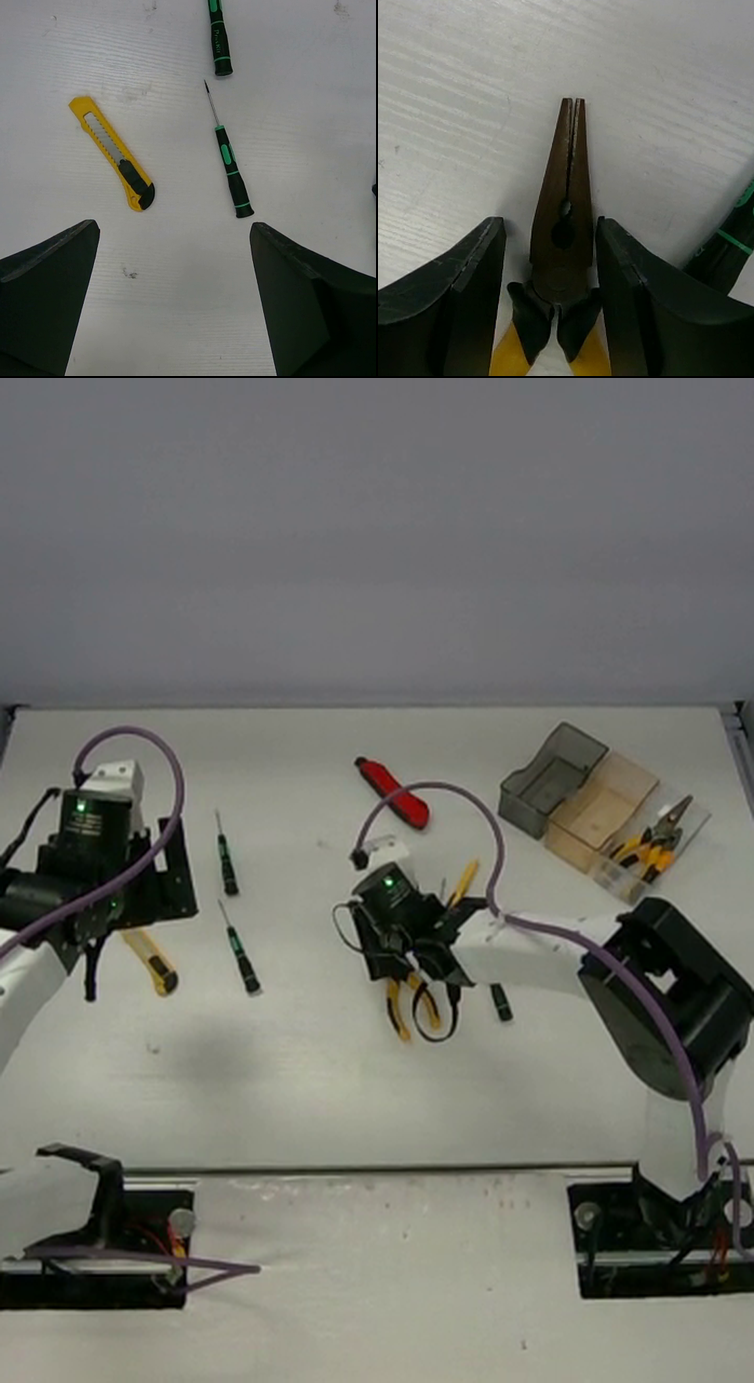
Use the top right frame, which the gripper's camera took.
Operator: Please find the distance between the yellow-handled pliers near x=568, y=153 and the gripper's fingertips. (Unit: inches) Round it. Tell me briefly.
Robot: Around 1 inch, I'd say.
